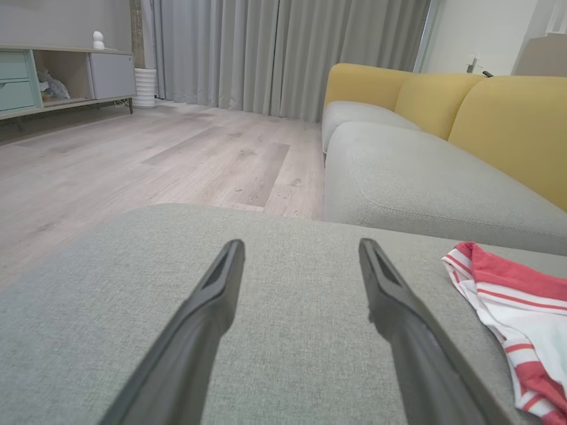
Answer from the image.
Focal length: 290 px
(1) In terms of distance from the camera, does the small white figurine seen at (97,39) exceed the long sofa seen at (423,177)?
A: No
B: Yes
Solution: B
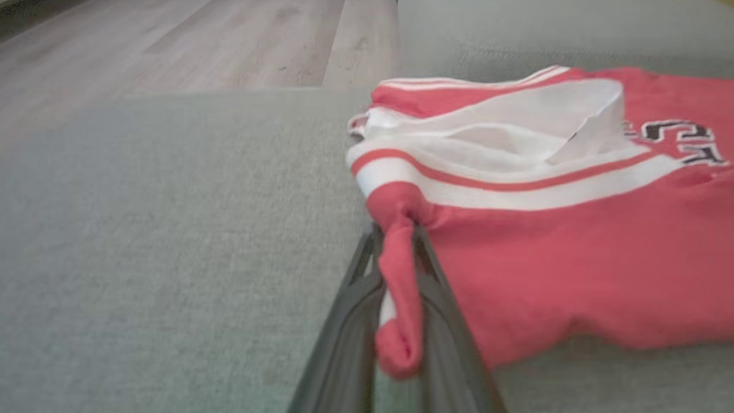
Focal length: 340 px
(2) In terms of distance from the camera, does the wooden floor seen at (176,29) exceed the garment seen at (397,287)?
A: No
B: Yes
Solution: B
